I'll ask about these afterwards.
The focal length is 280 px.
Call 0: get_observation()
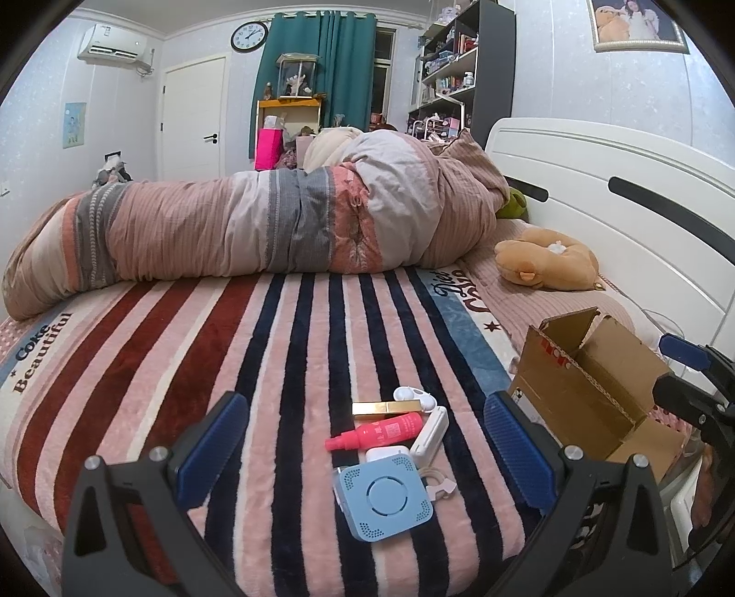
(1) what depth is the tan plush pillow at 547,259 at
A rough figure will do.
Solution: about 53 cm
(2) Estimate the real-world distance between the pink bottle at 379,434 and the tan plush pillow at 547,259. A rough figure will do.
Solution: about 52 cm
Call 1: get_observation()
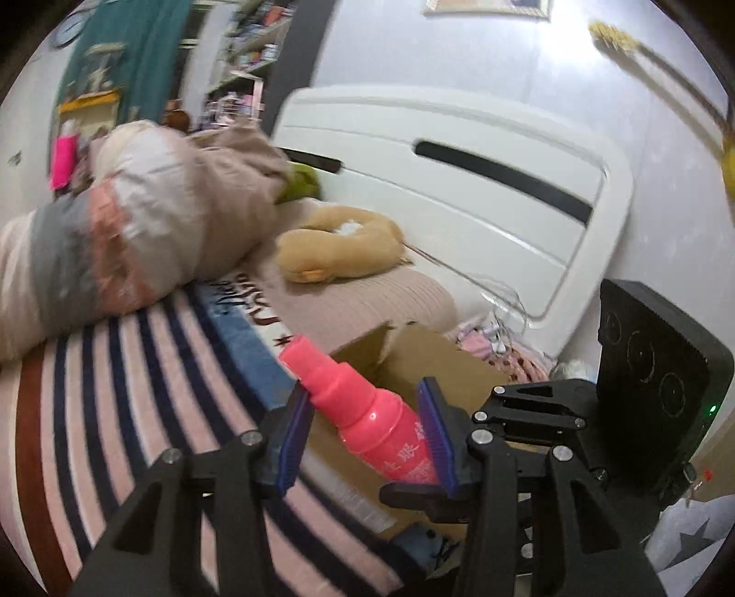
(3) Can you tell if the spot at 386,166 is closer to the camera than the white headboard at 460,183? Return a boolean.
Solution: false
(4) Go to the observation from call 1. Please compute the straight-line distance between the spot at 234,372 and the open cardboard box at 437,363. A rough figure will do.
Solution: about 31 cm
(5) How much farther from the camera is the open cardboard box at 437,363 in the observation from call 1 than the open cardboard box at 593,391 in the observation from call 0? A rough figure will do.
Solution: 15 cm
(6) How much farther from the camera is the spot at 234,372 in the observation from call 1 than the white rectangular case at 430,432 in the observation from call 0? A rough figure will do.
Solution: 12 cm
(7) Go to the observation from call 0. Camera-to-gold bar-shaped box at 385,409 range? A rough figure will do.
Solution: about 34 cm
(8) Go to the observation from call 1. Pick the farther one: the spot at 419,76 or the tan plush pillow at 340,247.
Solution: the spot at 419,76
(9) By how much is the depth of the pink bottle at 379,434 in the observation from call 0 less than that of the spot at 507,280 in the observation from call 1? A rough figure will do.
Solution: 34 cm
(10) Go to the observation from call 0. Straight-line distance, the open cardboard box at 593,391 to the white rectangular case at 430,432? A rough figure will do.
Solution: about 19 cm
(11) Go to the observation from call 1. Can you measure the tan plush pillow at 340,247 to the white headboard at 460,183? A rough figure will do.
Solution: about 39 cm
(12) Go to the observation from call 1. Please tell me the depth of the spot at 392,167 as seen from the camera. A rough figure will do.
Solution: about 80 cm
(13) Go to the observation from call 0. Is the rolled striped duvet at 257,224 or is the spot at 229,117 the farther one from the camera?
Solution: the spot at 229,117
